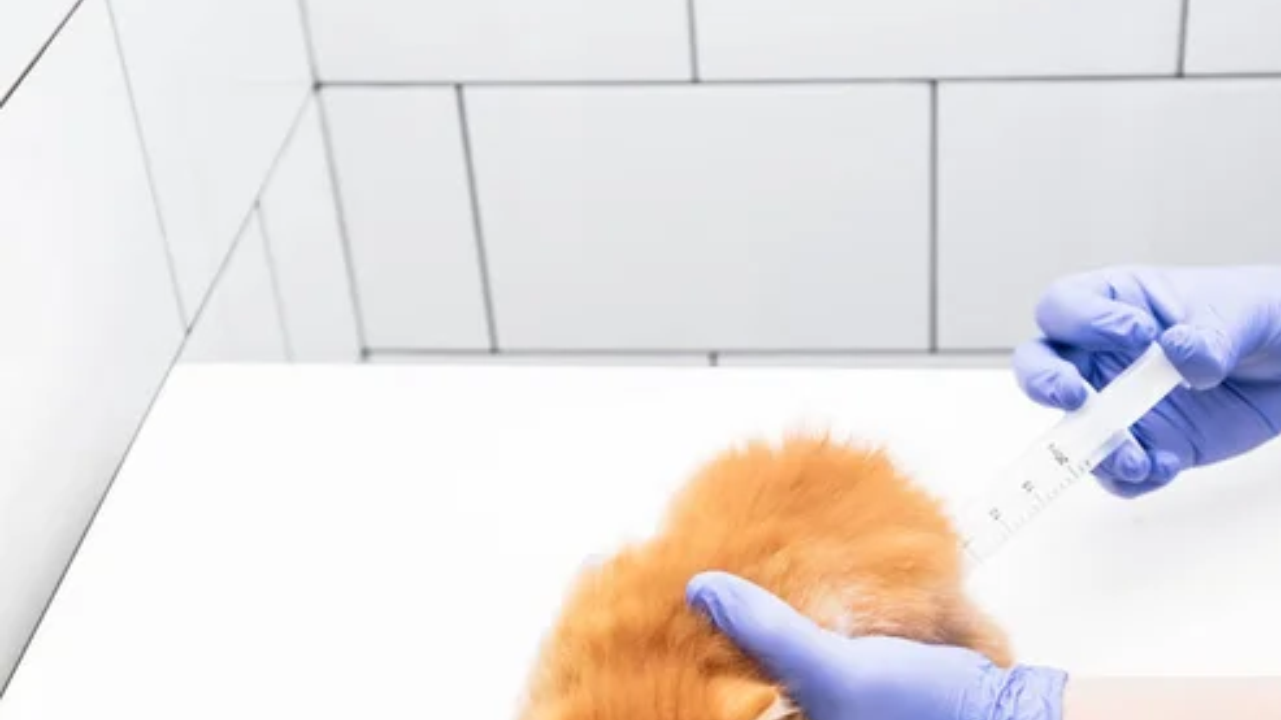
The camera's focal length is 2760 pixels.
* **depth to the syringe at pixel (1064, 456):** 125 centimetres
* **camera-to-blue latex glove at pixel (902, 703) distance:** 111 centimetres
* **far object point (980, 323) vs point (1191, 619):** Point (980, 323)
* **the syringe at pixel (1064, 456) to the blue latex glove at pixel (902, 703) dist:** 19 centimetres
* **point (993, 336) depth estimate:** 181 centimetres
